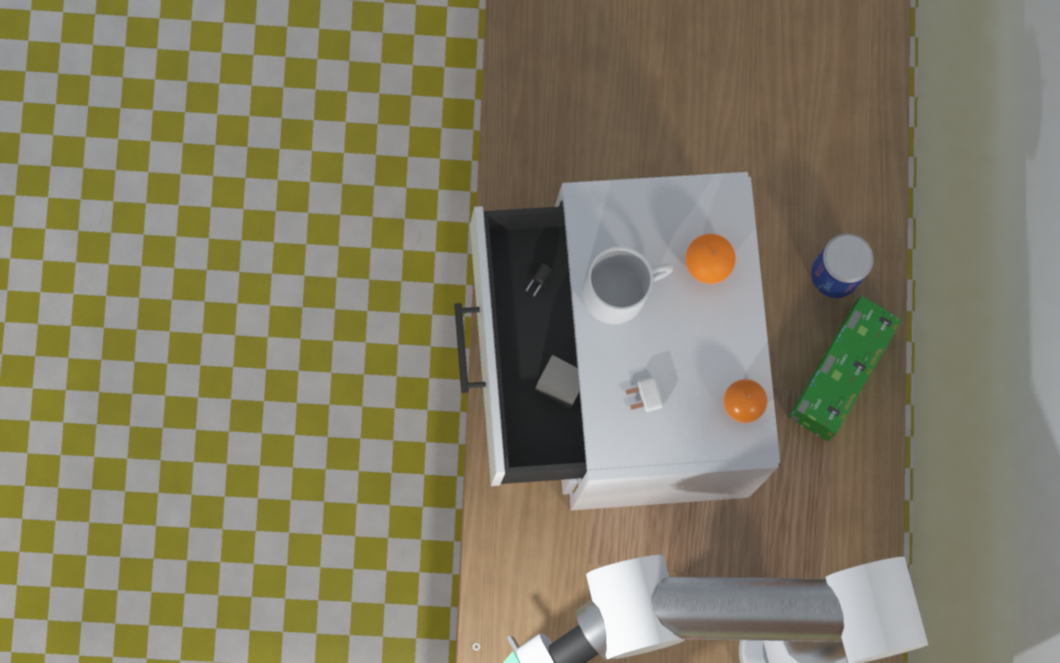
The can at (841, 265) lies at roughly 410cm from the camera.
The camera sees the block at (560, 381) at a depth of 393cm.
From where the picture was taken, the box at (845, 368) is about 411cm away.
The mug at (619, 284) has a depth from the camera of 390cm.
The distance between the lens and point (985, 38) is 447cm.
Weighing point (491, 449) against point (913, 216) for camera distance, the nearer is point (491, 449).
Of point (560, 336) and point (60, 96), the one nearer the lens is point (560, 336).
